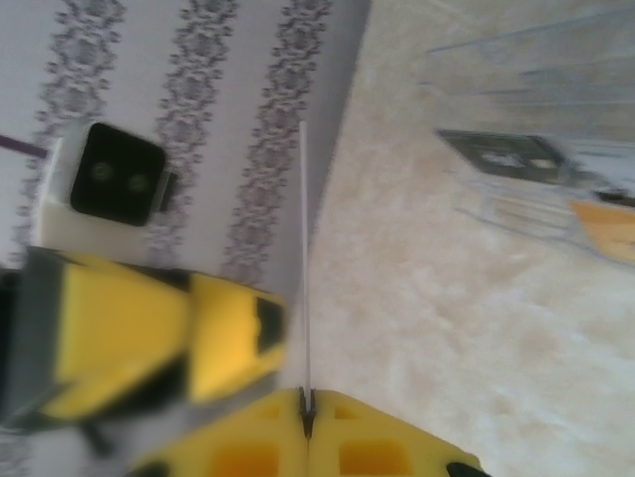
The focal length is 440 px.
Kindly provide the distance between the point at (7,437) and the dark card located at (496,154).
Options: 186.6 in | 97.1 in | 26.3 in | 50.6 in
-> 26.3 in
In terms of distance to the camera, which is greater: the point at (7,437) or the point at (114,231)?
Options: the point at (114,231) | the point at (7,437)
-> the point at (7,437)
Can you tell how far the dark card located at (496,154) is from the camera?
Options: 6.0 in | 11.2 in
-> 11.2 in
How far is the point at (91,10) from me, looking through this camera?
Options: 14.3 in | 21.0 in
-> 21.0 in
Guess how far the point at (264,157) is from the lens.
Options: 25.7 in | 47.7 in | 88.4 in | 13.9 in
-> 25.7 in
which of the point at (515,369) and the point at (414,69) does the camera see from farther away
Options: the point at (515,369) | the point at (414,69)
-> the point at (414,69)
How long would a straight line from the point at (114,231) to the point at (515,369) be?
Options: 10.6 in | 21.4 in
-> 10.6 in
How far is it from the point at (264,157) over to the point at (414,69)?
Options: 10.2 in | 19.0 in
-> 10.2 in
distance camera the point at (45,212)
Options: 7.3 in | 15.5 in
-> 7.3 in
